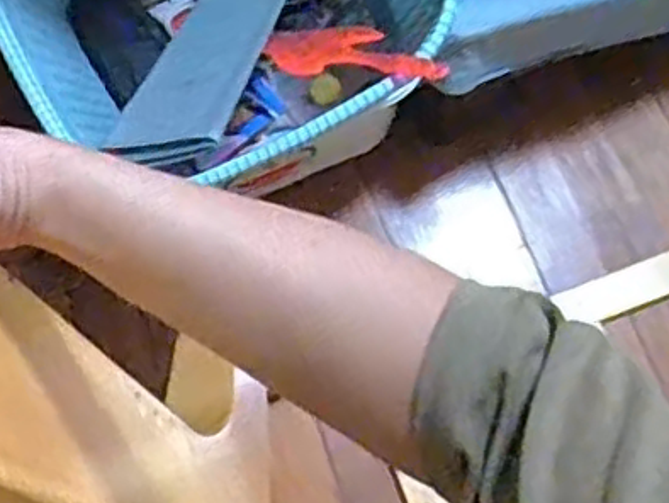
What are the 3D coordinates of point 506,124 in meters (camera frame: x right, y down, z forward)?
(0.229, -0.169, 1.278)

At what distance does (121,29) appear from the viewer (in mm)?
1090

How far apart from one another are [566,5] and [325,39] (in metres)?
0.38

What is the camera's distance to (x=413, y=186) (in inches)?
52.84

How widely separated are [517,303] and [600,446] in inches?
2.27

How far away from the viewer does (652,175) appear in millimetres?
1358

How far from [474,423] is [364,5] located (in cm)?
88.6

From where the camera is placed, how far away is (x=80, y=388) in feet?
1.52

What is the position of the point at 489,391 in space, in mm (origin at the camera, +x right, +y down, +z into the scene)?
(51, 46, 329)

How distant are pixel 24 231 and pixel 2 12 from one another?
556mm

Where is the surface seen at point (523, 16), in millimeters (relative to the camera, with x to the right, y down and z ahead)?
(229, -285, 1152)

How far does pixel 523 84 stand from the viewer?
1255mm

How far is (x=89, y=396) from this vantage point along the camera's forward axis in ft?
1.56

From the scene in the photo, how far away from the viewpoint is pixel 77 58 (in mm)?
1007

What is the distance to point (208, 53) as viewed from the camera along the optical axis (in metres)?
1.01

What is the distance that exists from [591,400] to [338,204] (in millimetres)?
1044

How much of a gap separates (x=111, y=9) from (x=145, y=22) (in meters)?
0.04

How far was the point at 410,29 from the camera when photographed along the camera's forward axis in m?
1.08
